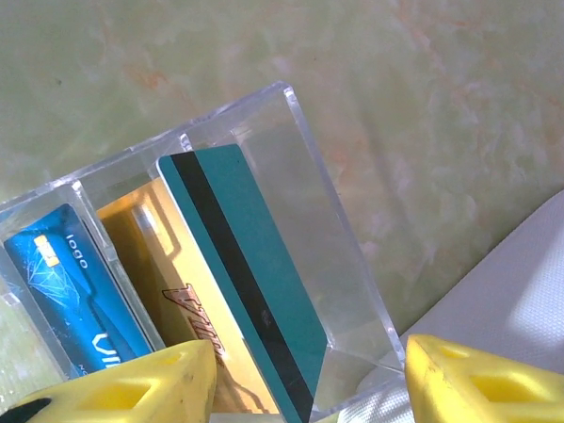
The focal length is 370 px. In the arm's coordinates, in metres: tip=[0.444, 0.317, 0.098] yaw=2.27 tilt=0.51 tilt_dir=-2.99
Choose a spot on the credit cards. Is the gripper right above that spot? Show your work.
Credit cards: at (161, 297)
Spot straight below the gripper: (287, 325)
Gap right in the picture ~ -0.039 m
Gap up in the picture ~ 0.009 m
Picture right, in the arm's axes = (cos(yaw), sin(yaw)) = (cos(2.27), sin(2.27)) = (-0.644, 0.765)
Picture up, in the arm's axes = (-sin(yaw), cos(yaw)) = (-0.765, -0.644)
Move = gap right * picture right + gap up * picture up = -0.039 * (-0.644, 0.765) + 0.009 * (-0.765, -0.644) = (0.018, -0.036) m
New position = tip + move = (0.444, 0.317) + (0.018, -0.036) = (0.462, 0.281) m
Length of the move = sqrt(0.018**2 + (-0.036)**2) = 0.040 m
Lined up (within 0.02 m)? 0.040 >= 0.02, so no
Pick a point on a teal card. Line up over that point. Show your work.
Teal card: at (259, 258)
Spot straight below the gripper: (287, 325)
Gap right in the picture ~ -0.009 m
Gap up in the picture ~ 0.022 m
Picture right, in the arm's axes = (cos(yaw), sin(yaw)) = (cos(2.27), sin(2.27)) = (-0.644, 0.765)
Picture up, in the arm's axes = (-sin(yaw), cos(yaw)) = (-0.765, -0.644)
Move = gap right * picture right + gap up * picture up = -0.009 * (-0.644, 0.765) + 0.022 * (-0.765, -0.644) = (-0.011, -0.021) m
New position = tip + move = (0.444, 0.317) + (-0.011, -0.021) = (0.433, 0.296) m
Length of the move = sqrt((-0.011)**2 + (-0.021)**2) = 0.024 m
Lined up already (within 0.02 m)? 0.024 >= 0.02, so no
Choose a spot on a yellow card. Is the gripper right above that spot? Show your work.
Yellow card: at (133, 258)
Spot straight below the gripper: (287, 325)
Gap right in the picture ~ -0.048 m
Gap up in the picture ~ 0.022 m
Picture right, in the arm's axes = (cos(yaw), sin(yaw)) = (cos(2.27), sin(2.27)) = (-0.644, 0.765)
Picture up, in the arm's axes = (-sin(yaw), cos(yaw)) = (-0.765, -0.644)
Move = gap right * picture right + gap up * picture up = -0.048 * (-0.644, 0.765) + 0.022 * (-0.765, -0.644) = (0.014, -0.051) m
New position = tip + move = (0.444, 0.317) + (0.014, -0.051) = (0.458, 0.266) m
Length of the move = sqrt(0.014**2 + (-0.051)**2) = 0.053 m
Lined up (within 0.02 m)? 0.053 >= 0.02, so no
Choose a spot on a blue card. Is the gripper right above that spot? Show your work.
Blue card: at (71, 286)
Spot straight below the gripper: (287, 325)
Gap right in the picture ~ -0.068 m
Gap up in the picture ~ 0.014 m
Picture right, in the arm's axes = (cos(yaw), sin(yaw)) = (cos(2.27), sin(2.27)) = (-0.644, 0.765)
Picture up, in the arm's axes = (-sin(yaw), cos(yaw)) = (-0.765, -0.644)
Move = gap right * picture right + gap up * picture up = -0.068 * (-0.644, 0.765) + 0.014 * (-0.765, -0.644) = (0.033, -0.061) m
New position = tip + move = (0.444, 0.317) + (0.033, -0.061) = (0.477, 0.256) m
Length of the move = sqrt(0.033**2 + (-0.061)**2) = 0.069 m
Lined up (within 0.02 m)? 0.069 >= 0.02, so no
